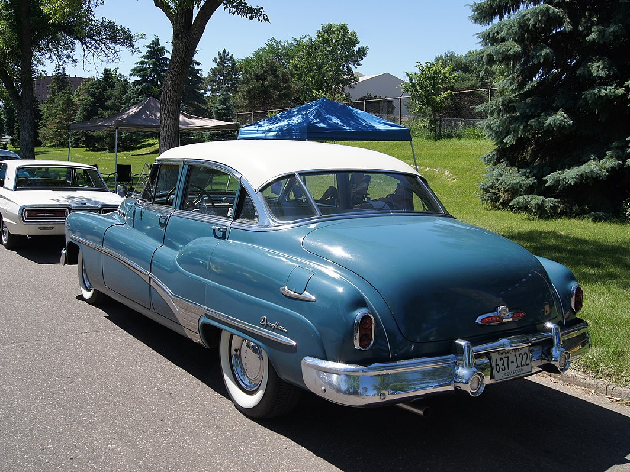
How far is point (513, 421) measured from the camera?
4.19m

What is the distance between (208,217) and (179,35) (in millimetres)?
8034

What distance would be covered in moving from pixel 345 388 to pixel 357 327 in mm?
330

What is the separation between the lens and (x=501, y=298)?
3.65m

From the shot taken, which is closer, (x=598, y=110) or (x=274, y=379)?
(x=274, y=379)

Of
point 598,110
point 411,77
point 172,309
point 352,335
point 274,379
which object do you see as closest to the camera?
point 352,335

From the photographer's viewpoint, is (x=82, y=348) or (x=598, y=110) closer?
(x=82, y=348)

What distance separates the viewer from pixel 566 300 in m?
4.17

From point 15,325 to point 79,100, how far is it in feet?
215

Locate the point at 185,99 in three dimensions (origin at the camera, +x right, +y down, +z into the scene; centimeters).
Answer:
(-1334, -1407, 6059)

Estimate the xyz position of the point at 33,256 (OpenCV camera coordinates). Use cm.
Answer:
(-470, 35, 984)

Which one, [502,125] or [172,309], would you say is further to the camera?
[502,125]

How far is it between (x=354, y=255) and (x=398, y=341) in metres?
0.58

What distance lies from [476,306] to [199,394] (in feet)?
7.20

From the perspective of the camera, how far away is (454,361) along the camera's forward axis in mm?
3340

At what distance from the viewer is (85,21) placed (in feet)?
58.8

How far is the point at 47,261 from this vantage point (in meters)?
9.55

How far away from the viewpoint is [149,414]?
13.4 ft

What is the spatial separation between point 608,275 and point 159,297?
233 inches

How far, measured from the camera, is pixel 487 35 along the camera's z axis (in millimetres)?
13726

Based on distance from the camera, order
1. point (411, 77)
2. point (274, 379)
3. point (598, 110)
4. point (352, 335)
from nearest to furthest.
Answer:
point (352, 335) → point (274, 379) → point (598, 110) → point (411, 77)

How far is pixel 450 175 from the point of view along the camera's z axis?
18.1 meters

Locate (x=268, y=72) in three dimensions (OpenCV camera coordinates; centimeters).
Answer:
(-450, -1583, 5712)
